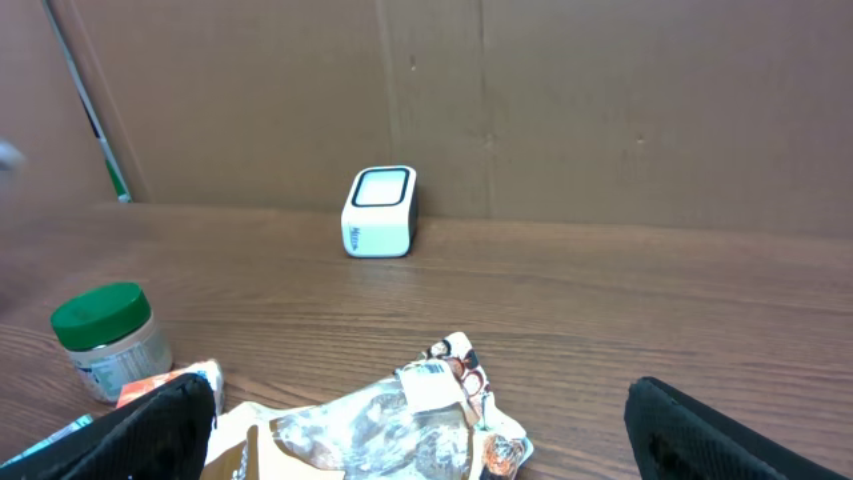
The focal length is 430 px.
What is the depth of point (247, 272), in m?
0.571
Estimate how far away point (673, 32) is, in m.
0.468
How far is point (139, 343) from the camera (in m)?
0.360
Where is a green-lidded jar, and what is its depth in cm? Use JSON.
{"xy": [111, 338], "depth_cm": 34.4}
